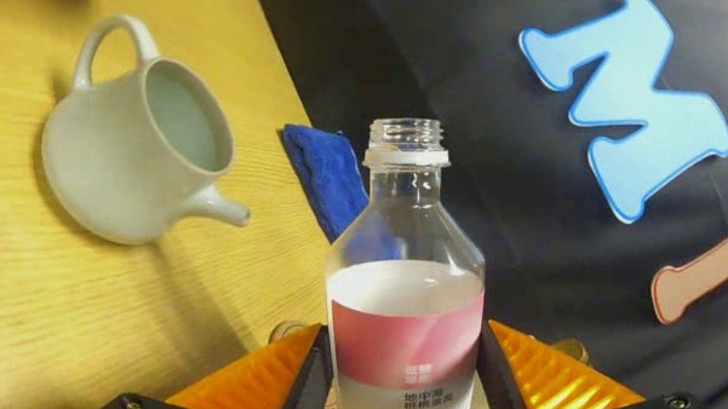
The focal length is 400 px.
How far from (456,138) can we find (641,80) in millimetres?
337

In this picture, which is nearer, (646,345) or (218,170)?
(218,170)

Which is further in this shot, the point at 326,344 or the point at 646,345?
the point at 646,345

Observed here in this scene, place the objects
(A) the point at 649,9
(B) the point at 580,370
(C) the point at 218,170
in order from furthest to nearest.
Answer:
(A) the point at 649,9, (C) the point at 218,170, (B) the point at 580,370

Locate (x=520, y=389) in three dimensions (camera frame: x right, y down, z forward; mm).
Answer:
(43, 62, 93)

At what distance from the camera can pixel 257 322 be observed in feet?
0.70

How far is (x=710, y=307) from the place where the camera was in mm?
496

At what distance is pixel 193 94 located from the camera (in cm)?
13.1

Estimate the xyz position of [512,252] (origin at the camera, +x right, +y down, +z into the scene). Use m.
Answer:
(0.225, 0.087, 0.554)

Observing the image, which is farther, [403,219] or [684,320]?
[684,320]

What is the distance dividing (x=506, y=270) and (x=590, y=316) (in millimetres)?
187

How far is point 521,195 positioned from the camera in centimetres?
53.9

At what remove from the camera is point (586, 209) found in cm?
52.3

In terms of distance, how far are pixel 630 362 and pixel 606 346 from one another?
8.3cm

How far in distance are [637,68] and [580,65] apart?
110 mm

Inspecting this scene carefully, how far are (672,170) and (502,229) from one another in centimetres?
32.2

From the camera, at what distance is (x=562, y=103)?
505 mm

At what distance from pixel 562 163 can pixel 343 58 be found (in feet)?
1.27

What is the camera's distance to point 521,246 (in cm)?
55.0

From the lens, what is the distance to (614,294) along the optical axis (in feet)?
1.74

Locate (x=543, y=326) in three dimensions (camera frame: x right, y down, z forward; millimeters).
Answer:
(287, 237, 561)

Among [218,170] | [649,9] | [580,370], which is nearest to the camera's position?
[580,370]

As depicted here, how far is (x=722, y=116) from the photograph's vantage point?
0.45 meters
